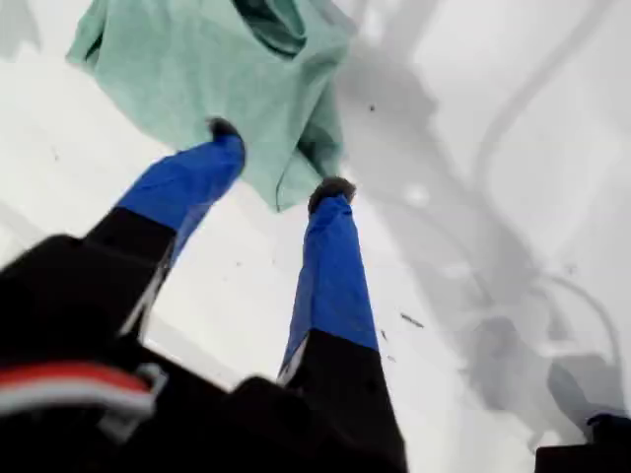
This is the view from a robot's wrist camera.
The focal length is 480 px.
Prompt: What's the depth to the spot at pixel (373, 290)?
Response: around 30.8 centimetres

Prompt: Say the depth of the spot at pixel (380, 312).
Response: around 31.1 centimetres

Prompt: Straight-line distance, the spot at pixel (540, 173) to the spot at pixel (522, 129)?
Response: around 2.3 centimetres

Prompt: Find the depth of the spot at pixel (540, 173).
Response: around 23.2 centimetres

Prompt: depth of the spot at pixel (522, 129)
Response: around 22.8 centimetres

